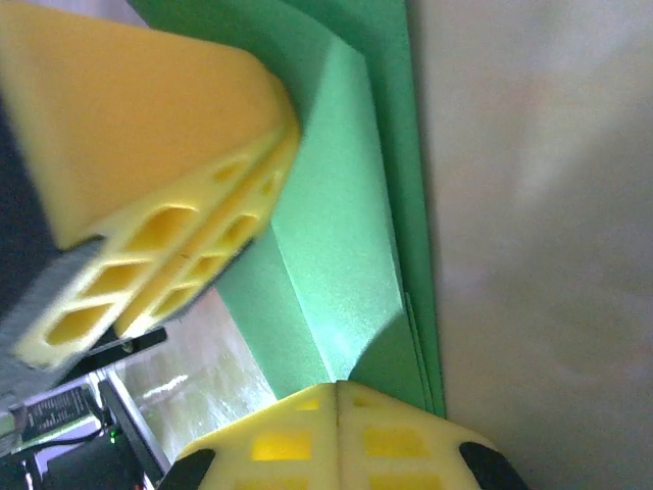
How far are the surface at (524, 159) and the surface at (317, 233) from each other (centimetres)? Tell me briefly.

Going straight from the surface at (524, 159) to the surface at (317, 233) covers 4.4 cm.

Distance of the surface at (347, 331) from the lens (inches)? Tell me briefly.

The surface at (347, 331) sits 3.4 in from the camera.

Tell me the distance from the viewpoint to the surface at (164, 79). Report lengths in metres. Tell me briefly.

The depth of the surface at (164, 79) is 0.059 m.

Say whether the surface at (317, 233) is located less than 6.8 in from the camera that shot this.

yes

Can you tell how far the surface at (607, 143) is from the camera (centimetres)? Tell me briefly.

The surface at (607, 143) appears at a camera distance of 4.5 cm.

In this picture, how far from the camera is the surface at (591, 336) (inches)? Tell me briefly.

Looking through the camera, the surface at (591, 336) is about 2.0 in away.

